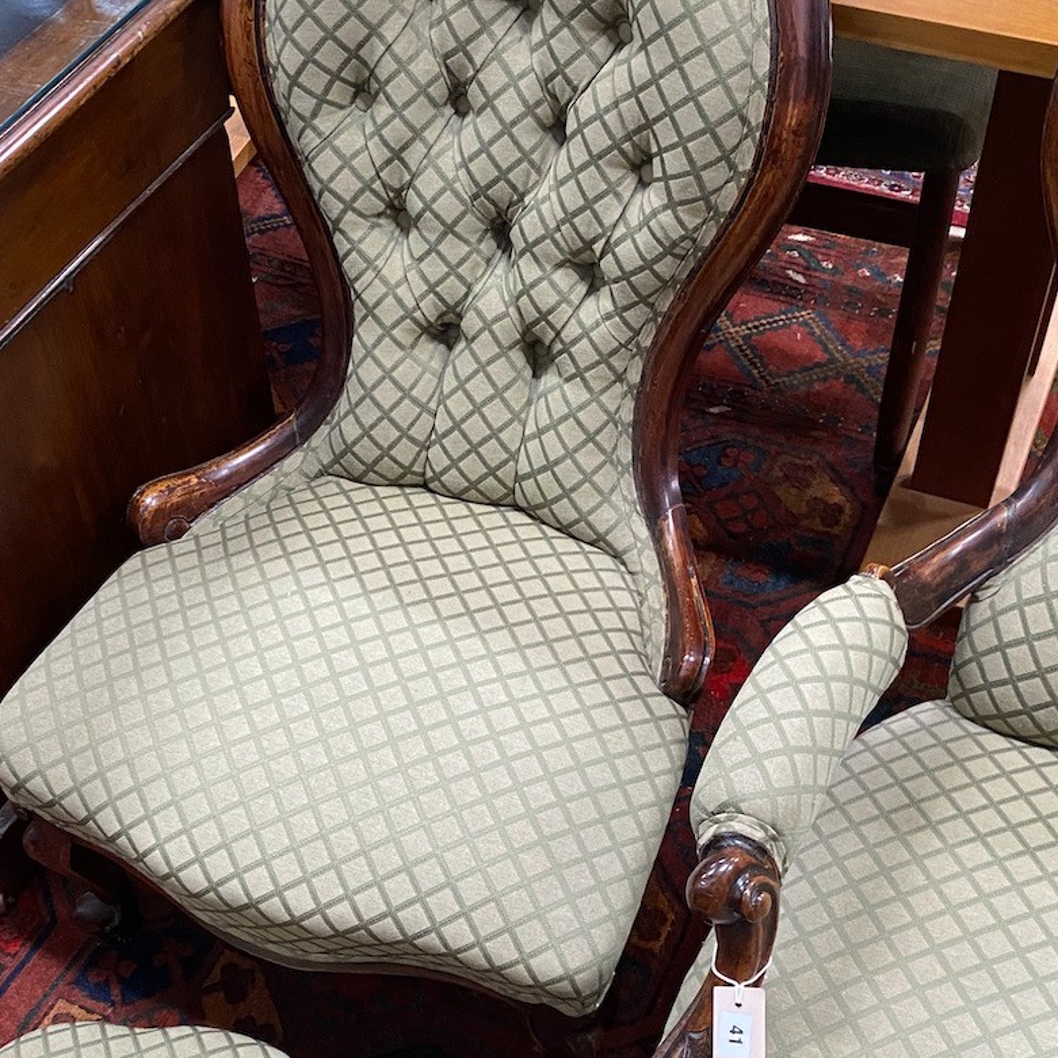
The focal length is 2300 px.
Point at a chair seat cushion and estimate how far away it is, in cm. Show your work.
Location: (369, 734)
Opposite edges: (27, 673), (669, 797)
Size in pixels = sqrt((669 - 27)^2 + (797 - 673)^2) = 654 px
True size: about 53.4 cm
Depth = focal length * true size / size in pixels = 2300 * 53.4 / 654 = 187.8 cm
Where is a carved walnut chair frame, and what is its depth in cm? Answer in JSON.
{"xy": [696, 295], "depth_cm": 185.4}
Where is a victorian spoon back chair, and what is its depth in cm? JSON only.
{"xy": [462, 386], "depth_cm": 198.8}
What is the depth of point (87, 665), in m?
1.954
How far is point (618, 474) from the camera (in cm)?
196.9
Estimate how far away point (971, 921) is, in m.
1.722
